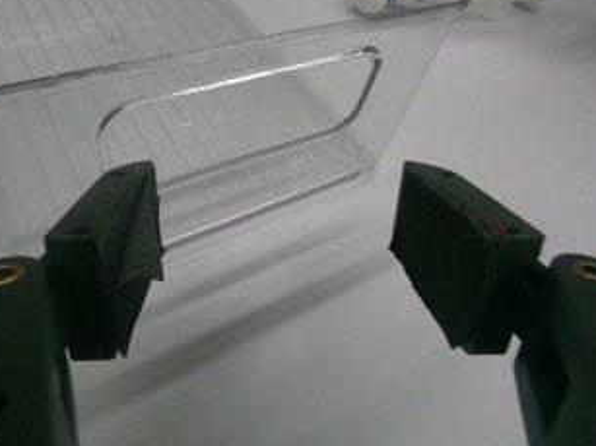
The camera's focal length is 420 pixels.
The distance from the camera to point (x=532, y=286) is 8.0 cm.
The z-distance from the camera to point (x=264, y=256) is 15.9 cm.
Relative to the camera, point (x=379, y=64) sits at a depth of 13.6 cm.
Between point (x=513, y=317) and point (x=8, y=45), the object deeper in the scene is point (x=8, y=45).
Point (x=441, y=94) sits 24.7 cm from the camera.
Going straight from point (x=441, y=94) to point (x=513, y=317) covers 19.2 cm.
